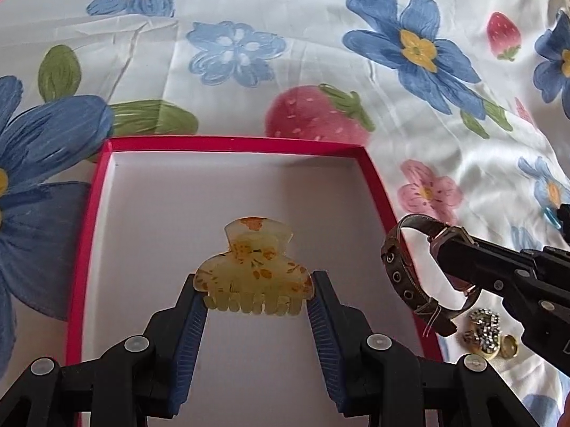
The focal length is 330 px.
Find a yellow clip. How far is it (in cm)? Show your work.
Position in the image: (253, 276)
Endpoints: (250, 313), (261, 218)
Size in pixels = √((261 − 250)² + (313 − 218)²) = 96 px
True size ≈ 3.7 cm
Distance = focal length × true size ÷ size in pixels = 330 × 3.7 ÷ 96 = 12.7 cm
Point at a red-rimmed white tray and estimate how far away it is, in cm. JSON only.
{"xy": [259, 411], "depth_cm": 16.1}
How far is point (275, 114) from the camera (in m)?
0.320
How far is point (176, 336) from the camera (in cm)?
8.4
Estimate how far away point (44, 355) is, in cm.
14.8
